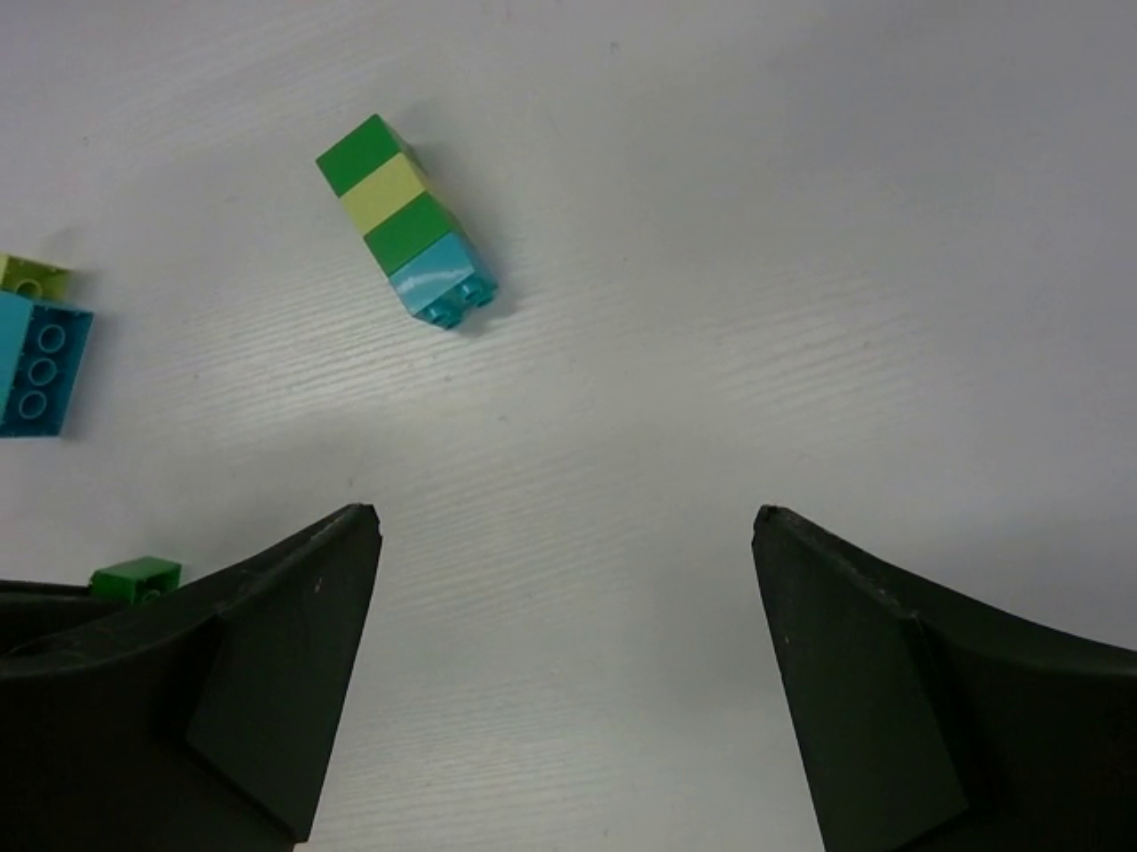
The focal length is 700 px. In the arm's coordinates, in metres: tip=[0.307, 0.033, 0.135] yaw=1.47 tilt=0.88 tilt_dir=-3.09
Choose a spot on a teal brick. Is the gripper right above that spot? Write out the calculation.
Teal brick: pixel (36, 364)
Going straight down, the gripper lands at: (628, 477)
Gap right in the picture: about -0.265 m
Gap up in the picture: about 0.050 m
Picture right, in the arm's axes = (cos(yaw), sin(yaw)) = (cos(1.47), sin(1.47)) = (0.101, 0.995)
Picture up, in the arm's axes = (-sin(yaw), cos(yaw)) = (-0.995, 0.101)
Move = gap right * picture right + gap up * picture up = -0.265 * (0.101, 0.995) + 0.050 * (-0.995, 0.101) = (-0.077, -0.259) m
Target = tip + move = (0.307, 0.033) + (-0.077, -0.259) = (0.230, -0.226) m
Length of the move = sqrt((-0.077)^2 + (-0.259)^2) = 0.270 m
Lined up (within 0.02 m)? 0.270 >= 0.02, so no
